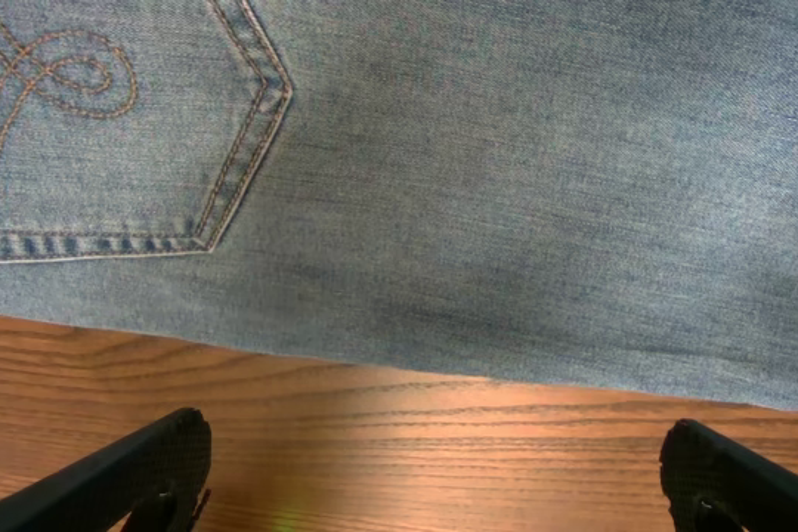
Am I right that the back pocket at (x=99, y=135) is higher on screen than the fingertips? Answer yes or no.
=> Yes.
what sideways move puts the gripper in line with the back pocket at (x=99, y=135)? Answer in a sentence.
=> To line the gripper up with the back pocket at (x=99, y=135), it needs to move 0.112m to the left.
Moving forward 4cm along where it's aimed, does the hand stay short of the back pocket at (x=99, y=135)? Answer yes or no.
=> Yes
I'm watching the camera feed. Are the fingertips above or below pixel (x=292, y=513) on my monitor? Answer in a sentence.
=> The fingertips appear above pixel (x=292, y=513) in the image.
